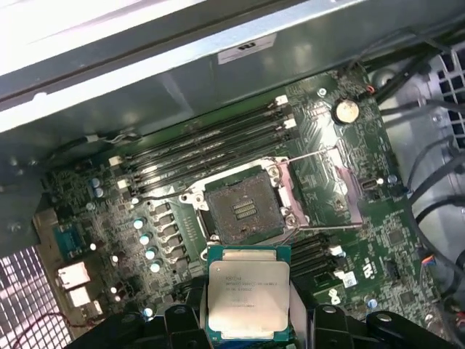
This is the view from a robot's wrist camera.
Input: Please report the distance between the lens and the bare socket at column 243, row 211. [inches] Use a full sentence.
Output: The range from the camera to the bare socket at column 243, row 211 is 10.1 in.
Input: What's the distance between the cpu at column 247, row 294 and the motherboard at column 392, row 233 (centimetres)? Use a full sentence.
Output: The straight-line distance between the cpu at column 247, row 294 and the motherboard at column 392, row 233 is 17.8 cm.
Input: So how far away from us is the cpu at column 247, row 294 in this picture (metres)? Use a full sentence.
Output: The cpu at column 247, row 294 has a depth from the camera of 0.152 m.
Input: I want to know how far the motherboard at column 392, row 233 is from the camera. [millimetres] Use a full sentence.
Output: Measured from the camera, the motherboard at column 392, row 233 is 262 mm away.
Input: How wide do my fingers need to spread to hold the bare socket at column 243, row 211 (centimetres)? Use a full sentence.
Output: In reality, the bare socket at column 243, row 211 is 5.8 cm wide.
